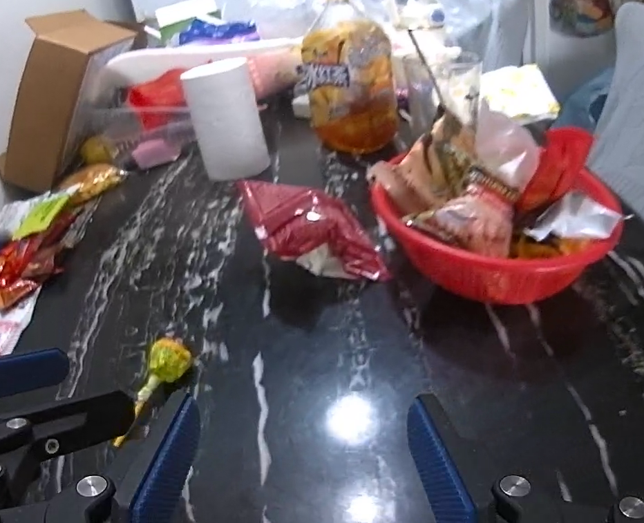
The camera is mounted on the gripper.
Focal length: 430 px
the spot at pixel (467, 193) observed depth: 25.2 cm
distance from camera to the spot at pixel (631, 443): 17.0 cm
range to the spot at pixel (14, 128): 46.0 cm
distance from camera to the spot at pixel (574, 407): 19.7 cm
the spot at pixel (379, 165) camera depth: 29.1 cm
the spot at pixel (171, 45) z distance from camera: 67.0 cm
